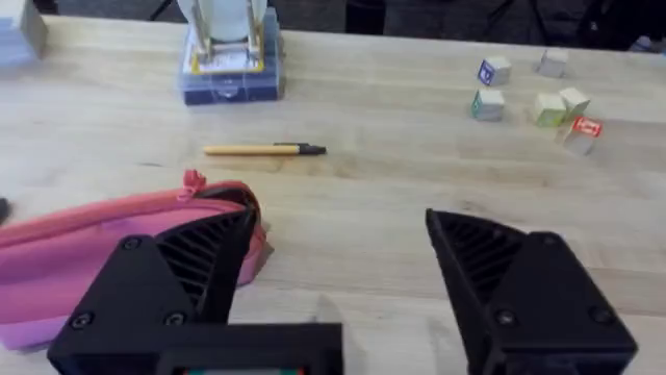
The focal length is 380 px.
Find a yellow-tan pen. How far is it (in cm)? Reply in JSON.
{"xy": [263, 149], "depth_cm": 45.4}
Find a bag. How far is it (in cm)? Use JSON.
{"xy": [84, 250], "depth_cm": 28.8}
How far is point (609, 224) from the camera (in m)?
0.41
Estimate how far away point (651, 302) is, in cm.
35.7
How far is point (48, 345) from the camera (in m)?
0.32
